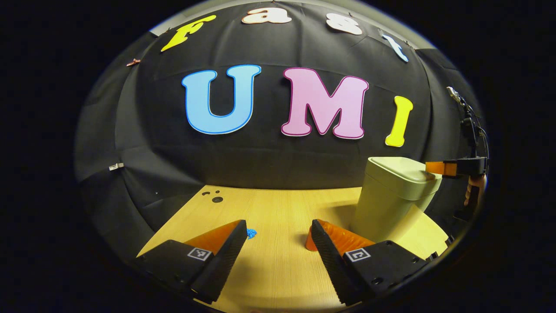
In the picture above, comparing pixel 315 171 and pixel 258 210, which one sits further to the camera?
pixel 315 171

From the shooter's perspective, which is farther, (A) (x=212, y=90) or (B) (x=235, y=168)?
(B) (x=235, y=168)

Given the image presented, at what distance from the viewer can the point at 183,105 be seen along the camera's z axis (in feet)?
1.472

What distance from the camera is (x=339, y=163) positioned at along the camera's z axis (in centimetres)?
59.1

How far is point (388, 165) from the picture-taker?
10.09 inches

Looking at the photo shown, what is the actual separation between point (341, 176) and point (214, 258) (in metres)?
0.652

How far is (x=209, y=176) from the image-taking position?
63.3 cm

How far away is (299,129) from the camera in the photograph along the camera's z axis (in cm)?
52.6

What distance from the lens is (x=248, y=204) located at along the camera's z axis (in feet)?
1.867

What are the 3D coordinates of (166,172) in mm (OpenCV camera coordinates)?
(-592, 73, 553)

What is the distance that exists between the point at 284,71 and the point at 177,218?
79.2 centimetres

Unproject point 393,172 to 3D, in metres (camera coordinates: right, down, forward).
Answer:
(0.247, 0.029, 0.224)

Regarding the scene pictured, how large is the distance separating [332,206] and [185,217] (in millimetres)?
635

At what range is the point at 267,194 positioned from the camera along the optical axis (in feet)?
2.165

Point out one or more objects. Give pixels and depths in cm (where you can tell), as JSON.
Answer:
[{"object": "wooden counter", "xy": [278, 269]}, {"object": "small blue crumpled paper", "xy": [251, 233], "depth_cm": 39.1}, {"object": "orange pop can", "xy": [311, 241]}, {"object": "pale garbage bin", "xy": [393, 198], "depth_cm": 21.7}]

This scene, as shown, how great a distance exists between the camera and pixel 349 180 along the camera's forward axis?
2.059ft

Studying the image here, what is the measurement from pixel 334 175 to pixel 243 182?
1.451 feet

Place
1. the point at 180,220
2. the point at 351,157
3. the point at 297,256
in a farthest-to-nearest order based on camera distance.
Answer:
the point at 351,157 → the point at 180,220 → the point at 297,256
